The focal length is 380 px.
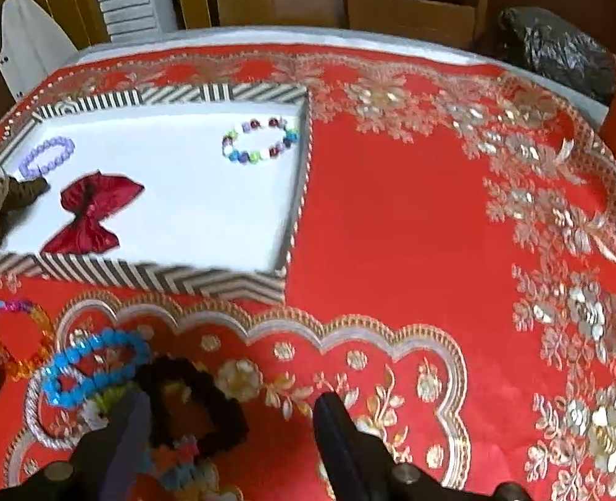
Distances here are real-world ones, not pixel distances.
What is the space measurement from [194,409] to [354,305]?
11.9cm

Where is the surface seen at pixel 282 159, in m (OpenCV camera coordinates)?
(-0.021, -0.081, 0.329)

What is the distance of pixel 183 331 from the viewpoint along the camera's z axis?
0.224 meters

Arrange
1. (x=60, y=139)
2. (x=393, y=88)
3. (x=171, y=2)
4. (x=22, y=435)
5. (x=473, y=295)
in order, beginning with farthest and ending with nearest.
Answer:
(x=171, y=2), (x=393, y=88), (x=60, y=139), (x=473, y=295), (x=22, y=435)

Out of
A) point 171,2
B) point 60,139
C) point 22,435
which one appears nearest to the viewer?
point 22,435

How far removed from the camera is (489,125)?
0.406m

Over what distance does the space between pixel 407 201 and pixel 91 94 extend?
1.437ft

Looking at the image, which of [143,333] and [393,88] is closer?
[143,333]

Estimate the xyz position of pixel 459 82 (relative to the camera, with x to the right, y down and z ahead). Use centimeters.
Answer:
(22.6, -24.1, 47.5)

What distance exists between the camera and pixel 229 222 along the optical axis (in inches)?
11.02

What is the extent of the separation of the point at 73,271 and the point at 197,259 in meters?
0.091

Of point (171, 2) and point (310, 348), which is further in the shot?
point (171, 2)

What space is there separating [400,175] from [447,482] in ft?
0.807

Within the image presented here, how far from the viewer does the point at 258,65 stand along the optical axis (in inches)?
18.47

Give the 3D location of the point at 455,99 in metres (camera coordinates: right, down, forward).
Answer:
(0.198, -0.197, 0.438)

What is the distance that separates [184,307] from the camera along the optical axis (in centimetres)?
23.4

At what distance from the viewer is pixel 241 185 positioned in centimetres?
30.6

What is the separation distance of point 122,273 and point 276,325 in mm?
105

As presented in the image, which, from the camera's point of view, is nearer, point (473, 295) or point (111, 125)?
point (473, 295)

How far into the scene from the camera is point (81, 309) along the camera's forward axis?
0.229 metres

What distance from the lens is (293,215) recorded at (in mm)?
265

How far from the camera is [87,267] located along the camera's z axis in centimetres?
22.0

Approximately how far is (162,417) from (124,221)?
6.55 inches
